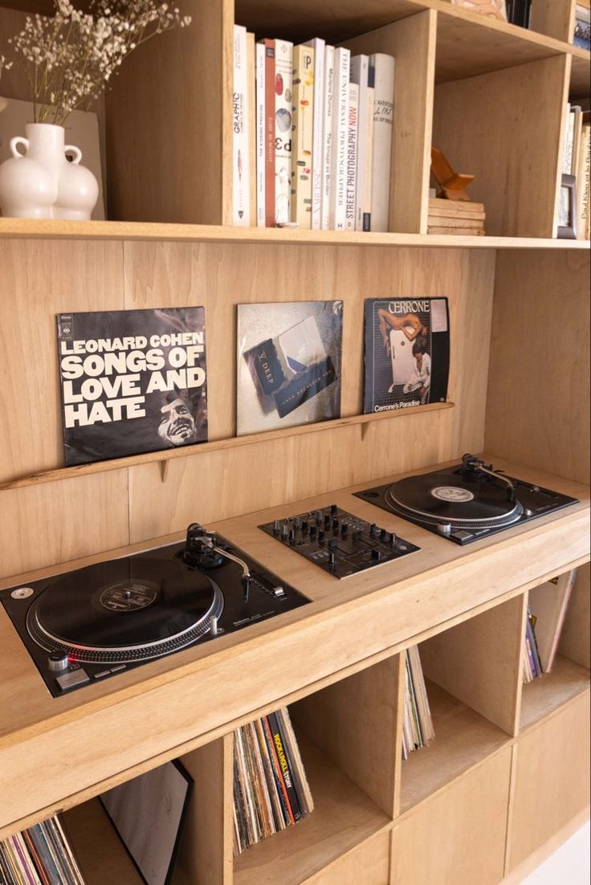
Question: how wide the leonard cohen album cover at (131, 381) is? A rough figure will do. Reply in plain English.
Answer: About 0.4 m across.

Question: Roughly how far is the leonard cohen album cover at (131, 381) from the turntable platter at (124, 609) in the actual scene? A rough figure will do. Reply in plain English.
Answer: Roughly 0.5 m in a straight line.

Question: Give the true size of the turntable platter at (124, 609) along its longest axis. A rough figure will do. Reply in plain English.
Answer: 0.4 m end to end.

